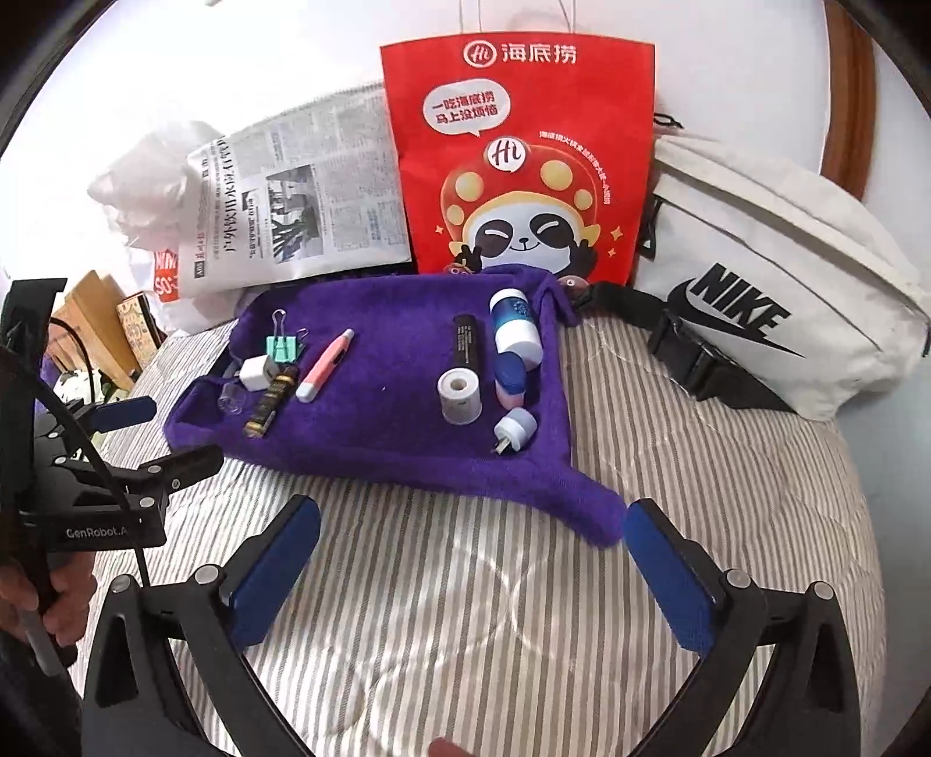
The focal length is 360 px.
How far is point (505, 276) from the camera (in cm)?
33.1
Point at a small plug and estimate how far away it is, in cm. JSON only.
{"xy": [515, 431], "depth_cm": 23.4}
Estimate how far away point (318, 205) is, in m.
0.313
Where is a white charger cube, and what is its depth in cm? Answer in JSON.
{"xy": [259, 373], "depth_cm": 29.0}
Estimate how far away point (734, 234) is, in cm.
21.7
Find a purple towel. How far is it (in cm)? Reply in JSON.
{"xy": [395, 420], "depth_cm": 27.4}
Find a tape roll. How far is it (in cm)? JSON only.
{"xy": [461, 396], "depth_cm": 24.5}
